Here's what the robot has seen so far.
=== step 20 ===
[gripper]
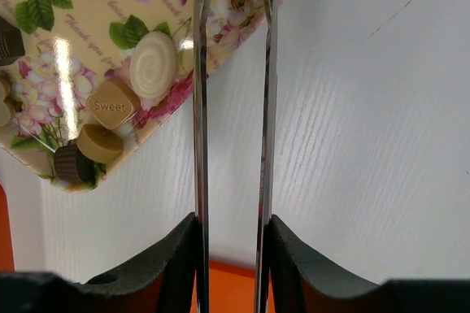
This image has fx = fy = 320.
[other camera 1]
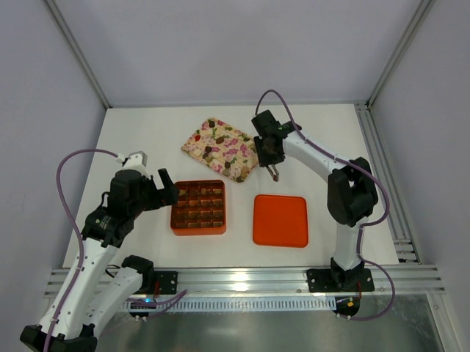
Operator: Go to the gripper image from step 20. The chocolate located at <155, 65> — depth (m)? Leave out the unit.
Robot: 0.177
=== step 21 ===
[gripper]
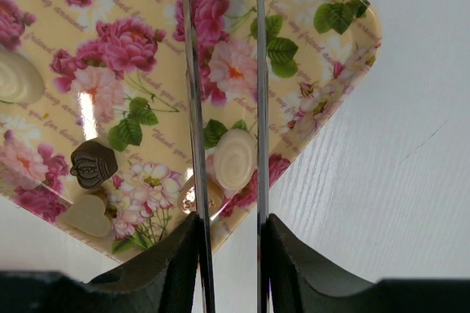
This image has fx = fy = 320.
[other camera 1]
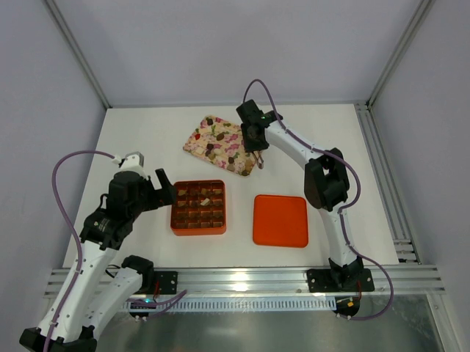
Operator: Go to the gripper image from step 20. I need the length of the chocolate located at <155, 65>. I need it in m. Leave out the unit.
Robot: 0.037
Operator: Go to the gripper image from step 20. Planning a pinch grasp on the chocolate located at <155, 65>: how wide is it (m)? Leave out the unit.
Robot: 0.026
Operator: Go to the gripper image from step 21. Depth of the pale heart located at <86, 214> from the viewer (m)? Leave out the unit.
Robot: 0.199
